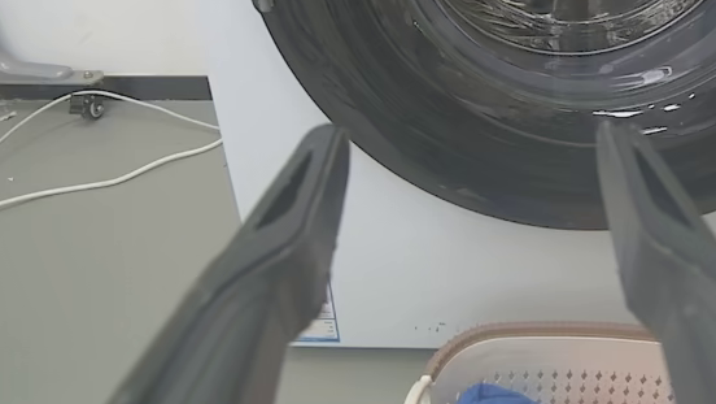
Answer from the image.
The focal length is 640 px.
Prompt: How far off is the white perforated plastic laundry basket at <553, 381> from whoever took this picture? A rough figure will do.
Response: around 23 in

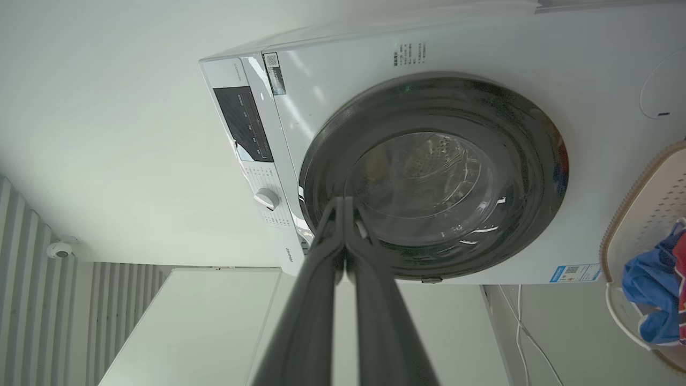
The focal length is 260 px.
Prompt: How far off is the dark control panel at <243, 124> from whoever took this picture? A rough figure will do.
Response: around 20 in

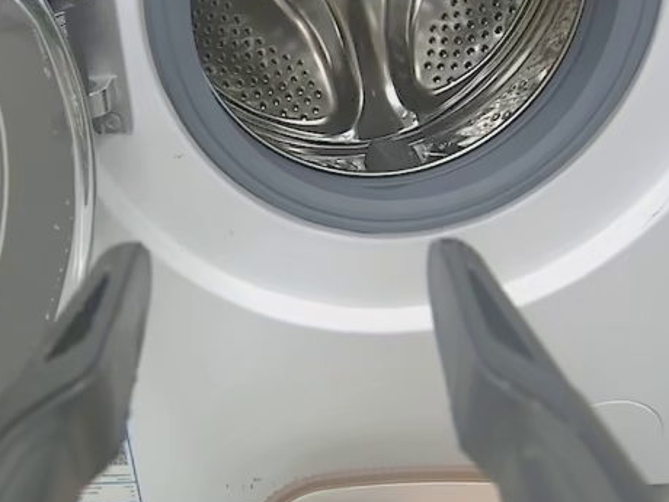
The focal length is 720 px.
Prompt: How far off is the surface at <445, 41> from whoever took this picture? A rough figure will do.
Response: around 33 in

